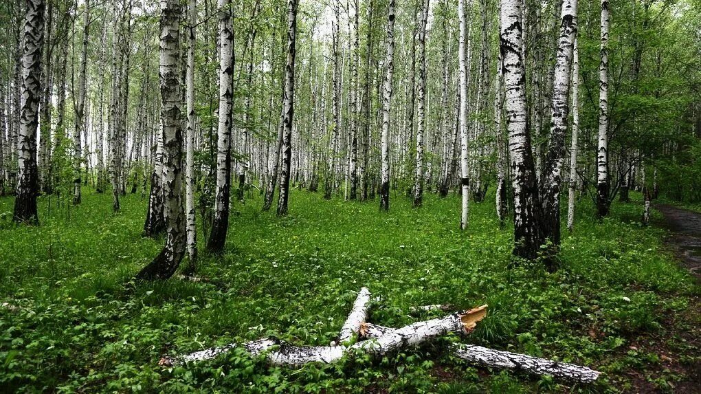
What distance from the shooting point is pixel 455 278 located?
6.88m

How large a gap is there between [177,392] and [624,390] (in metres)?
4.64

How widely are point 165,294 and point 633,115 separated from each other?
17.6 metres

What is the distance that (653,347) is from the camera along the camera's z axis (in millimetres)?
4734

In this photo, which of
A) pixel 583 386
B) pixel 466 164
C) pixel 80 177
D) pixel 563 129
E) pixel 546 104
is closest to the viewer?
pixel 583 386

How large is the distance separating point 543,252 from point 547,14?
55.6 feet

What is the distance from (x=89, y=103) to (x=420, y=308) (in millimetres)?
59987

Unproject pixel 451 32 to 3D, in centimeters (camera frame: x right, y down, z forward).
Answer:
(886, -1436, 3180)

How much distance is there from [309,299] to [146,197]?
21626mm

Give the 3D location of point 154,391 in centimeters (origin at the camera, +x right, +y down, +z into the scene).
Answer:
(-194, 193, 360)

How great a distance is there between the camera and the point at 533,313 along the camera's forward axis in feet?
18.1

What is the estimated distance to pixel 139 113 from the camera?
94.0 ft

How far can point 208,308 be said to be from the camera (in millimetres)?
5609

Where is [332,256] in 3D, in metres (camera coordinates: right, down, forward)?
(-0.43, 1.41, 8.68)

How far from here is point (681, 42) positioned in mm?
28734

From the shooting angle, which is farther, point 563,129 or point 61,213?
point 61,213

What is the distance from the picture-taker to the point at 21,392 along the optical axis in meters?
3.32

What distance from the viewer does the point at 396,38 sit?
115 ft

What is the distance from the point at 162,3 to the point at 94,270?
17.0 ft

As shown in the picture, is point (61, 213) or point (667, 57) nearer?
point (61, 213)

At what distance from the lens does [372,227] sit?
12641 mm

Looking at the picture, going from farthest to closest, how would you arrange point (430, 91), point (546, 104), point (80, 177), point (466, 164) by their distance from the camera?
point (430, 91) → point (546, 104) → point (80, 177) → point (466, 164)

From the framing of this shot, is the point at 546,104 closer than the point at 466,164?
No
